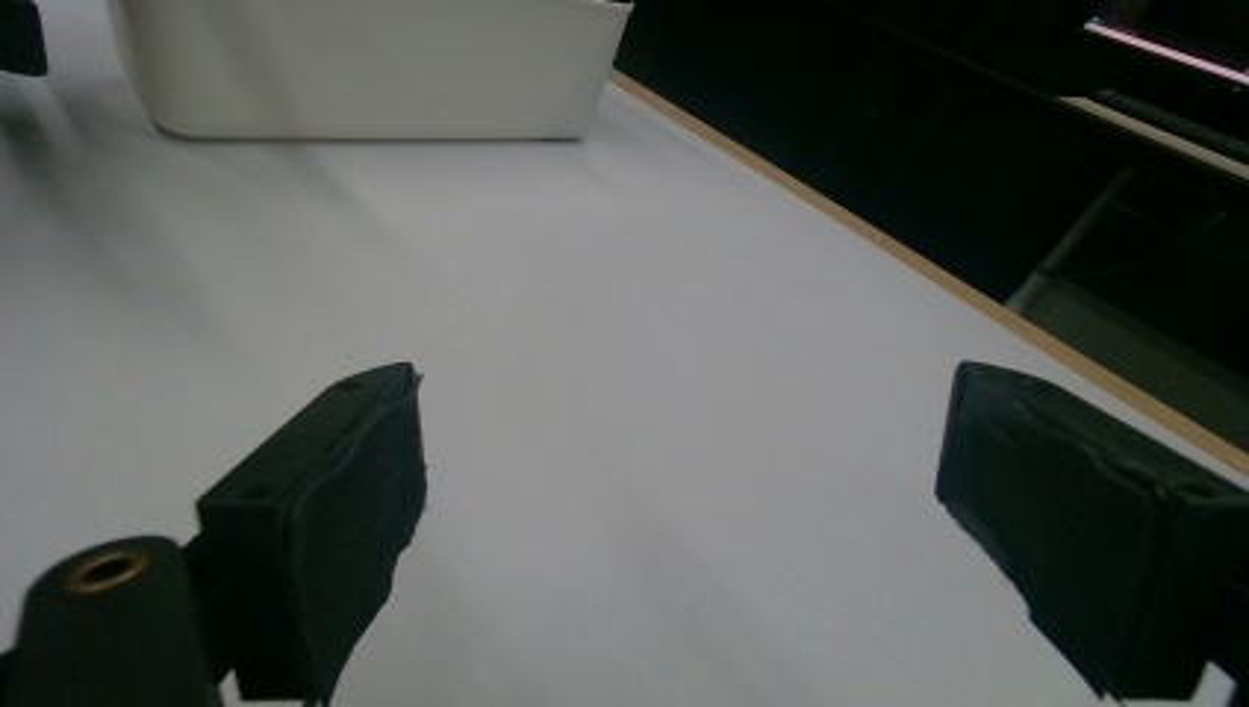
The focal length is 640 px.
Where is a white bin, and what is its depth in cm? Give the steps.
Position in the image: (366, 69)
Endpoints: (128, 70), (611, 70)
Size in the image = 611 - 128 = 483 px
Actual size ~ 26.4 cm
Depth = focal length * actual size / size in the image = 640 * 26.4 / 483 = 35.0 cm
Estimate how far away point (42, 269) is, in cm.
21.7
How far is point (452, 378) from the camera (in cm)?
23.6
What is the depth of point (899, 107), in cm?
153.8
